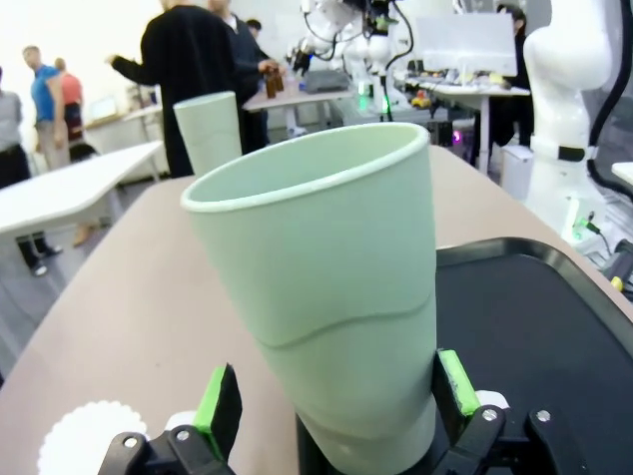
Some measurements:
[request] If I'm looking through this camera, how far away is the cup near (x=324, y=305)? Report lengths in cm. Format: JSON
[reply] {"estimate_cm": 9.5}
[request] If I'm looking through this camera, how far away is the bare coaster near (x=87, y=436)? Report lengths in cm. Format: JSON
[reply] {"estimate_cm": 19.7}
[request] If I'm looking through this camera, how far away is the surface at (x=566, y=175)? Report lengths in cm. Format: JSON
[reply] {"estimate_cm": 52.8}
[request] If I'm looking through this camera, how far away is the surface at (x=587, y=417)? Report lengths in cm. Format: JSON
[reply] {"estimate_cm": 16.4}
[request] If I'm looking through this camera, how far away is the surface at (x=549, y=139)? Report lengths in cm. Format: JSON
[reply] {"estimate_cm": 52.4}
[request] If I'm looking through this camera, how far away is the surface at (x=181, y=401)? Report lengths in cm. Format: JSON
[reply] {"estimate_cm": 22.8}
